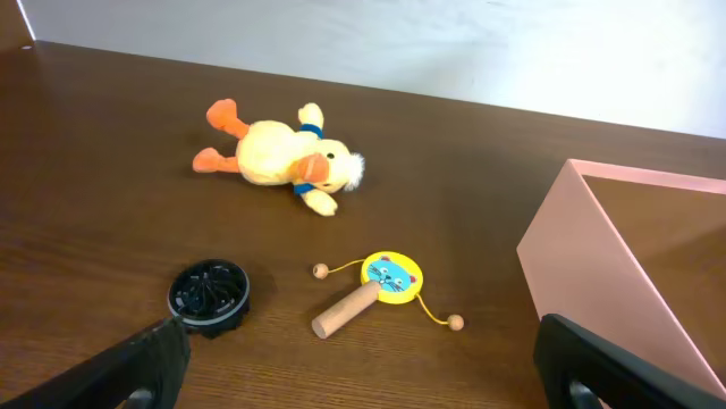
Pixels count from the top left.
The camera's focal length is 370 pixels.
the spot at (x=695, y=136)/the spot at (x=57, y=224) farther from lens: The spot at (x=695, y=136)
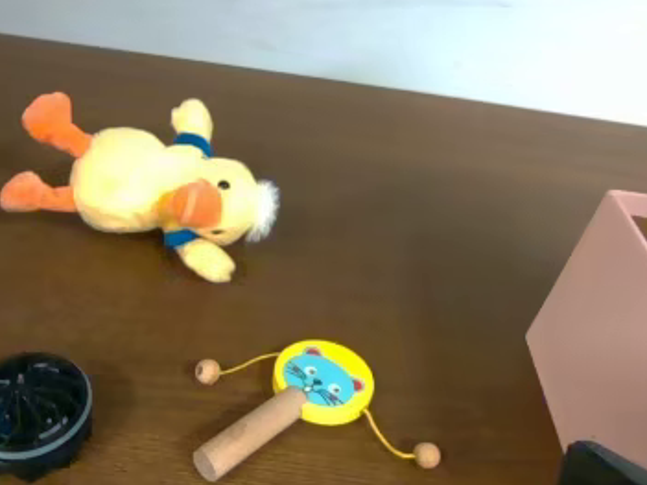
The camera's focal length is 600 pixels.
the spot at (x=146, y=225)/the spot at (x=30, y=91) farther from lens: The spot at (x=30, y=91)
